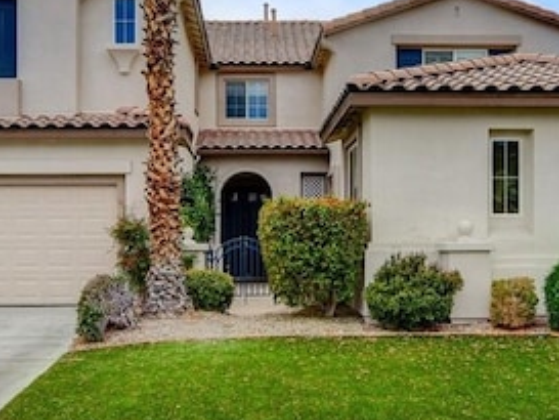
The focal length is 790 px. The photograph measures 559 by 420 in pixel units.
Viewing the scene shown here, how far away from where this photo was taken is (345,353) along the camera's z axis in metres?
9.86

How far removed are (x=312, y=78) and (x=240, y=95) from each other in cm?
230

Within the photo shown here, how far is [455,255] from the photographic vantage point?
12113 mm

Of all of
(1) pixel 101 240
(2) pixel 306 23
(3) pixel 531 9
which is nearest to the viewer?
(1) pixel 101 240

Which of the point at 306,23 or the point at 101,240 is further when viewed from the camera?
the point at 306,23

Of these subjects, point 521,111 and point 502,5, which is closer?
point 521,111

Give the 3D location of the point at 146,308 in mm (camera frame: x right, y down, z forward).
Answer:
(-2097, 1532, 12572)

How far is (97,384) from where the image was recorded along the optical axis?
852 cm

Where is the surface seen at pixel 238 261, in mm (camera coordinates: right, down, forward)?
(-1143, 1399, 22151)

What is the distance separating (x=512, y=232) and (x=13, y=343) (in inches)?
308

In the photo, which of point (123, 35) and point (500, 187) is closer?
point (500, 187)

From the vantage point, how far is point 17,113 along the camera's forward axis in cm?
1670

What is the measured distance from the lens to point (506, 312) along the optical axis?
1167 centimetres

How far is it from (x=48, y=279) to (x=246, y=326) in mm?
5680

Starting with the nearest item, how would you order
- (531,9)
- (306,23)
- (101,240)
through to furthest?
(101,240)
(531,9)
(306,23)

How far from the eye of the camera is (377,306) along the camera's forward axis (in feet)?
38.2

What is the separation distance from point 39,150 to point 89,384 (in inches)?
320

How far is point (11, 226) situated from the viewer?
15681mm

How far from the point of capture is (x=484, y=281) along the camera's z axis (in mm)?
12219

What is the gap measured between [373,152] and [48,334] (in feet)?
19.0

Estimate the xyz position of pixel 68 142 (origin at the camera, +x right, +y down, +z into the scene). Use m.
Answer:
(-4.16, -1.34, 15.54)

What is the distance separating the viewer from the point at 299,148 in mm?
22505

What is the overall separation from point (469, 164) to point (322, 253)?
2746 millimetres
